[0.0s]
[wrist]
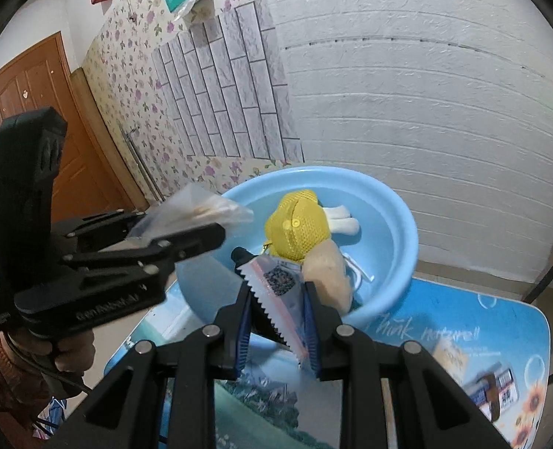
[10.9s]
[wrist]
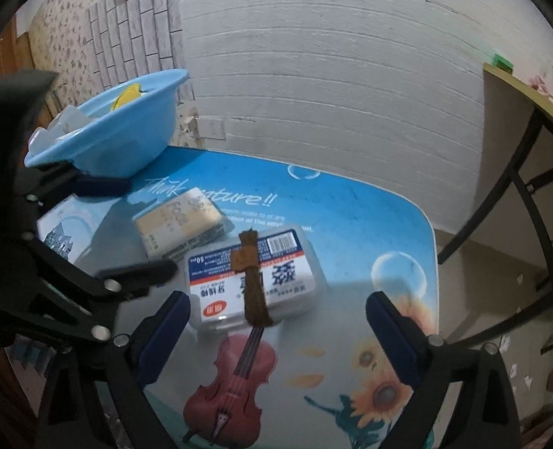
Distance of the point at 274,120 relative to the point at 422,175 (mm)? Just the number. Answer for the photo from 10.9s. 507
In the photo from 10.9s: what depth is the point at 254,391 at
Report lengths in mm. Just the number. 100
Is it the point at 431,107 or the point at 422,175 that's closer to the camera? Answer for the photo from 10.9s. point at 431,107
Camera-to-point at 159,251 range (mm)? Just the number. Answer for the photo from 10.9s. 137
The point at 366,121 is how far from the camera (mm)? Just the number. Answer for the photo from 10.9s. 561
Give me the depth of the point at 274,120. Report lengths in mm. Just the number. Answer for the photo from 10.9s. 661
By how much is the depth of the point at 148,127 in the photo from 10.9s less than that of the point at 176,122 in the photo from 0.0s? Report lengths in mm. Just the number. 742
